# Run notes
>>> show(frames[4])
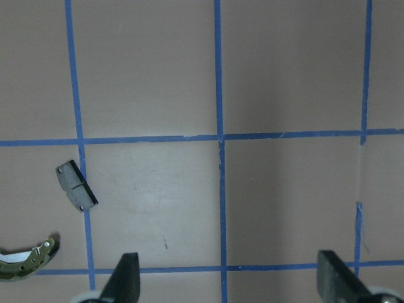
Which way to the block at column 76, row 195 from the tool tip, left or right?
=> left
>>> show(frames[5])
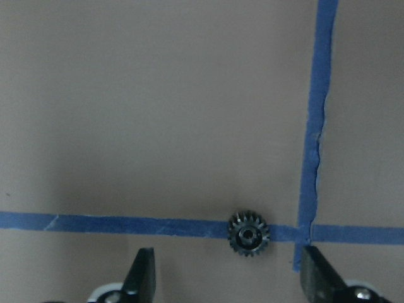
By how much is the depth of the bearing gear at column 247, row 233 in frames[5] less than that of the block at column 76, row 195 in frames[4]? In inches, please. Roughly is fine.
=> 14 inches
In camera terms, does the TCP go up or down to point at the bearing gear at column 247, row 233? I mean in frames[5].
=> up
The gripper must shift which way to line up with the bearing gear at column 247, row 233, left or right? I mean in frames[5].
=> right
